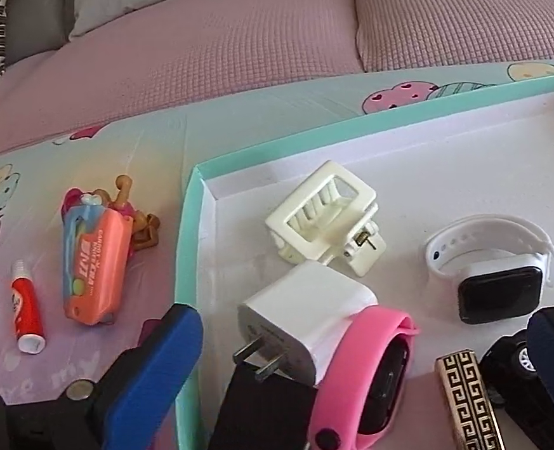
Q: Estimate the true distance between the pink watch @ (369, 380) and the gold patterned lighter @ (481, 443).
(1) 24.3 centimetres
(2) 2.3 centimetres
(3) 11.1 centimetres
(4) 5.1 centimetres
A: 4
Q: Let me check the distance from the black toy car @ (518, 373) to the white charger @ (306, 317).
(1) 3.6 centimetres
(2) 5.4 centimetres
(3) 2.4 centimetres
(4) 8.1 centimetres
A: 4
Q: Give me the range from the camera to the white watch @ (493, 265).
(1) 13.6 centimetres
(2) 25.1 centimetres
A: 1
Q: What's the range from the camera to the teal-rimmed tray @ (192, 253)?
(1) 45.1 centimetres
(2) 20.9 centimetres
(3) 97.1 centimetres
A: 2
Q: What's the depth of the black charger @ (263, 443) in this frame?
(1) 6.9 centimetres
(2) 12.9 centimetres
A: 2
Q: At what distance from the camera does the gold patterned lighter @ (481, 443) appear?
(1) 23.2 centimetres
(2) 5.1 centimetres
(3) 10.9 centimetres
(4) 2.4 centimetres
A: 3
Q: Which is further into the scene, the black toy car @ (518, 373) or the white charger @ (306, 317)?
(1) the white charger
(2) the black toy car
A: 1
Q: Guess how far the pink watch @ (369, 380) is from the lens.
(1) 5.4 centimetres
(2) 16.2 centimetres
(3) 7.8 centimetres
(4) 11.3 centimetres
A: 4
